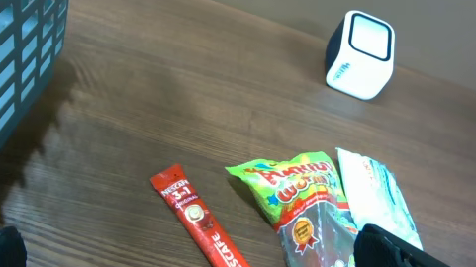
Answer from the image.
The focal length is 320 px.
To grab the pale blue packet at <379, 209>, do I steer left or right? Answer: right
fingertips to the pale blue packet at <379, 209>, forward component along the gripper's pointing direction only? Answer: 19.4 centimeters
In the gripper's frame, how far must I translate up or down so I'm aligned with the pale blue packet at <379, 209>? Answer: down: 14.9 centimeters
